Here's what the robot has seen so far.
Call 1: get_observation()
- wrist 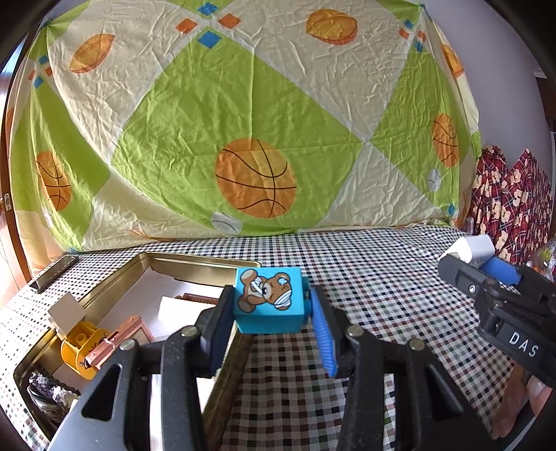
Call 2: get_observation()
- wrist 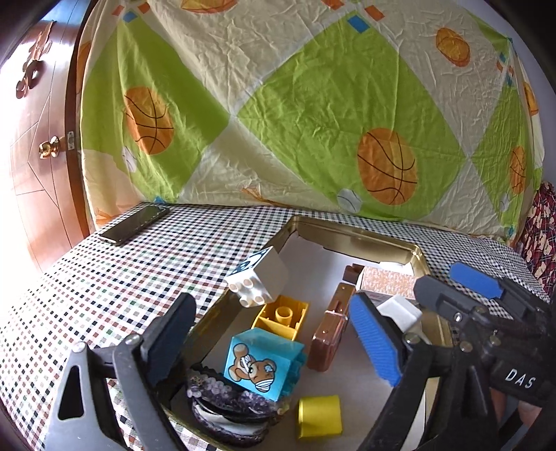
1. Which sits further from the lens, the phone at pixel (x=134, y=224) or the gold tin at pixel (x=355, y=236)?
The more distant is the phone.
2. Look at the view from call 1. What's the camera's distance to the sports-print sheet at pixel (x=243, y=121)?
Depth: 0.346m.
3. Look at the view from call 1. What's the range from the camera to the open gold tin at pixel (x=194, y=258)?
Around 0.276m.
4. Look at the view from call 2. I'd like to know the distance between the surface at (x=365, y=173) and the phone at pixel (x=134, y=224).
Roughly 0.465m in a straight line.
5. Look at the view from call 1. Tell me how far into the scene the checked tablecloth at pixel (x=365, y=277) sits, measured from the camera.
I'd estimate 0.305m.
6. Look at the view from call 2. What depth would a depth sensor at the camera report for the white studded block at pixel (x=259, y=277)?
About 0.151m from the camera.
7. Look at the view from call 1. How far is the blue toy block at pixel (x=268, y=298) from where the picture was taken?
About 0.111m from the camera.
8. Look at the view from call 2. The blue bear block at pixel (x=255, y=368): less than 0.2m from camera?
yes
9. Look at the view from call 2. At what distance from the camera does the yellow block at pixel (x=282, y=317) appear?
It's 0.148m away.
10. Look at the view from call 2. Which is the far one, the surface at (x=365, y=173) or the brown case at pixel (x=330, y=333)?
Probably the surface at (x=365, y=173).
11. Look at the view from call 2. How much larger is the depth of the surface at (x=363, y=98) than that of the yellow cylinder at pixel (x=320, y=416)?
That's about 0.217m.
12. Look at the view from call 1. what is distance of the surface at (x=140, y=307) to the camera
It's 0.229m away.
